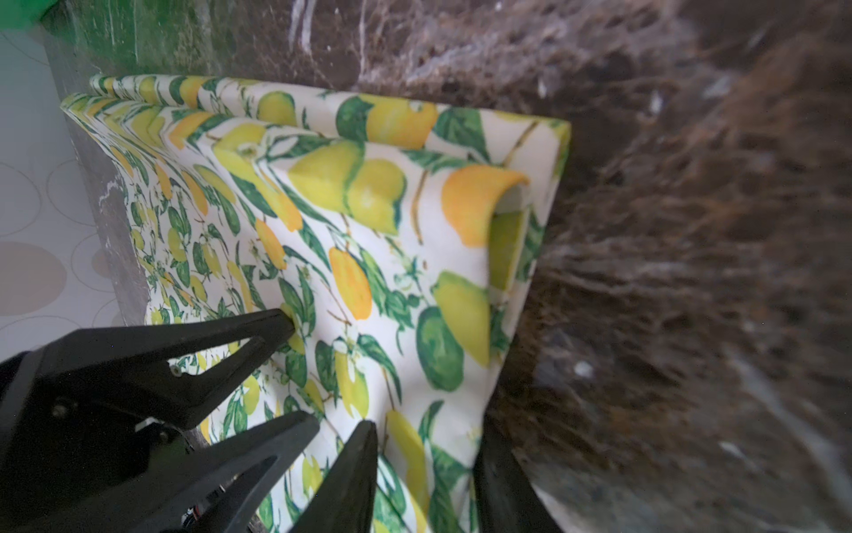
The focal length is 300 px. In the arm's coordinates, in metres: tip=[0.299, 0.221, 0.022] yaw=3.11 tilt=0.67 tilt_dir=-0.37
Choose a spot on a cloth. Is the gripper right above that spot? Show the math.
Cloth: at (359, 212)
Spot straight below the gripper: (423, 435)
Error right in the image ~ -0.007 m
Error up in the image ~ 0.067 m
Image right, in the arm's axes = (cos(yaw), sin(yaw)) = (cos(3.11), sin(3.11)) = (-1.000, 0.032)
Image up, in the arm's axes = (-sin(yaw), cos(yaw)) = (-0.032, -1.000)
Move = error right * image right + error up * image up = -0.007 * (-1.000, 0.032) + 0.067 * (-0.032, -1.000) = (0.005, -0.067) m
New position = tip + move = (0.299, 0.221) + (0.005, -0.067) = (0.304, 0.154) m
Length of the move = sqrt(0.005**2 + (-0.067)**2) = 0.067 m
Lined up (within 0.02 m)? 0.067 >= 0.02, so no
